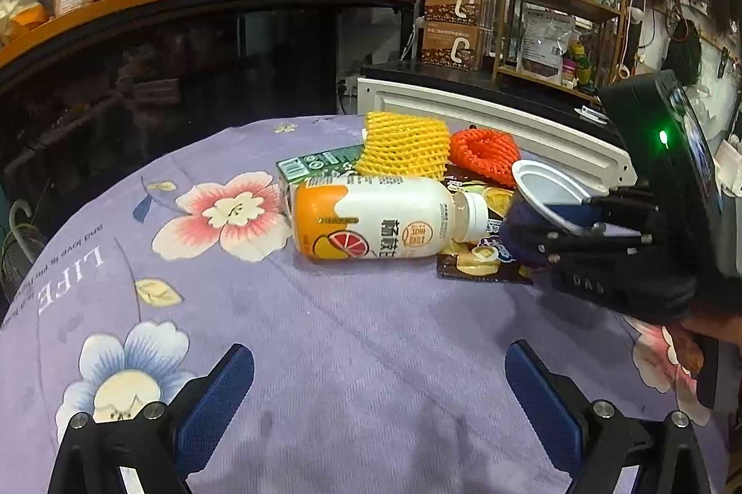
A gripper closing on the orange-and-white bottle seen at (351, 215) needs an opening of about 6 centimeters.
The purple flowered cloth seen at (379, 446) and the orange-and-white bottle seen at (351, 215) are 14 centimeters apart.
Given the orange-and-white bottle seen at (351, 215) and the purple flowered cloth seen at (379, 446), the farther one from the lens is the orange-and-white bottle.
